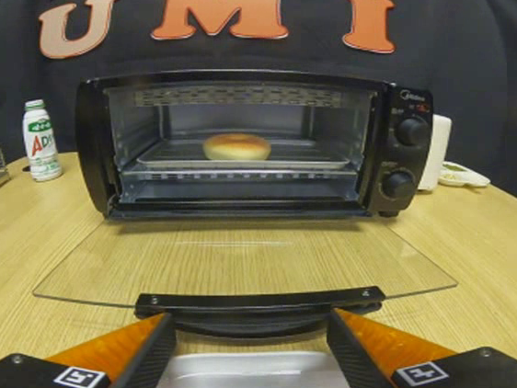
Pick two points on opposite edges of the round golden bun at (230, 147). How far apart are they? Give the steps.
Physical size: about 7.8 cm
Endpoints: (202, 147), (270, 147)
Size in the image = 270 - 202 = 68 px
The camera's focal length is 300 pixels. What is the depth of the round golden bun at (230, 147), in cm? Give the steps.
Distance from the camera = focal length * physical size / size in the image = 300 * 7.8 / 68 = 34.4 cm
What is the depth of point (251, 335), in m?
0.168
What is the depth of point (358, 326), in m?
0.125
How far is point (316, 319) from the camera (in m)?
0.168
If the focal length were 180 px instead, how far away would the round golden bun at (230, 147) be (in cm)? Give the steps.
Distance from the camera = focal length * physical size / size in the image = 180 * 7.8 / 68 = 20.6 cm
